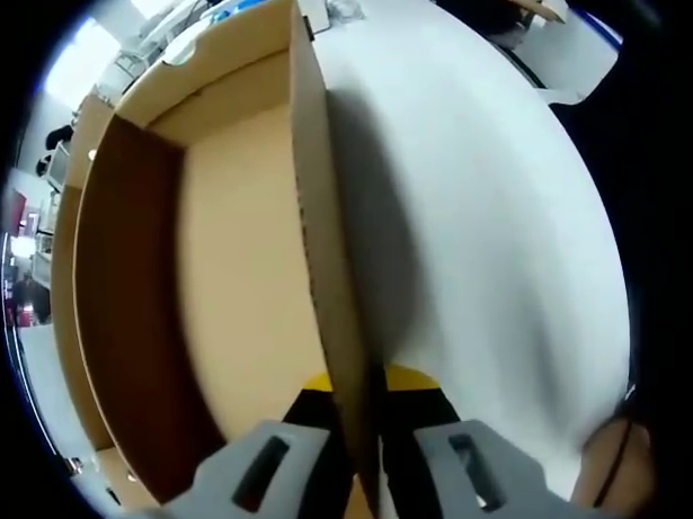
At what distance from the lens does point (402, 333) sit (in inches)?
4.83

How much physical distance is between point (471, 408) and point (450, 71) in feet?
0.812

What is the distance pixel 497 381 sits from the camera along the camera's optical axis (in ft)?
0.358

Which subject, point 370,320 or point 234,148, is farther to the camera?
point 234,148

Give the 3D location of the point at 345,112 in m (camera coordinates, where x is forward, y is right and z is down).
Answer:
(0.143, -0.003, -0.103)

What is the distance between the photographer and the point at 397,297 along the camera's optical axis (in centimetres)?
12.5

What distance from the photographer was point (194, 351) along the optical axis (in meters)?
0.145

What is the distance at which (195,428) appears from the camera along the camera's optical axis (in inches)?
5.47

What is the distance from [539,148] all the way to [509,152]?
1.27 inches

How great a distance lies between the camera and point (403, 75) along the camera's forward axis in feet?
0.457

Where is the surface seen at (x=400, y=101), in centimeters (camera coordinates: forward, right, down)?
(13.7, 3.6, -11.1)

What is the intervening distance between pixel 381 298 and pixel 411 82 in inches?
6.22

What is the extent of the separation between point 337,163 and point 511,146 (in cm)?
12.1

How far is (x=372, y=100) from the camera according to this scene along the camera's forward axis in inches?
5.54

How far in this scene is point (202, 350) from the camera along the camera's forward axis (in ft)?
0.472

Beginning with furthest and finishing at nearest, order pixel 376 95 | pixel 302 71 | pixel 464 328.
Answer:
1. pixel 376 95
2. pixel 464 328
3. pixel 302 71

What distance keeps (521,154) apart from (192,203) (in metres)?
0.247

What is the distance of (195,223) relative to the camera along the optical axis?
0.153 meters

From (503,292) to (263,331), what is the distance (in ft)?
0.477

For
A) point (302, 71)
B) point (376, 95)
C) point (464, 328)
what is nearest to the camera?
point (302, 71)

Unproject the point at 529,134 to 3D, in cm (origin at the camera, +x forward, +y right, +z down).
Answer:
(11.9, 13.4, -9.5)

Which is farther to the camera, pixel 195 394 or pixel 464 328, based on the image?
pixel 195 394

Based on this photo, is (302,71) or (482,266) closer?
(302,71)
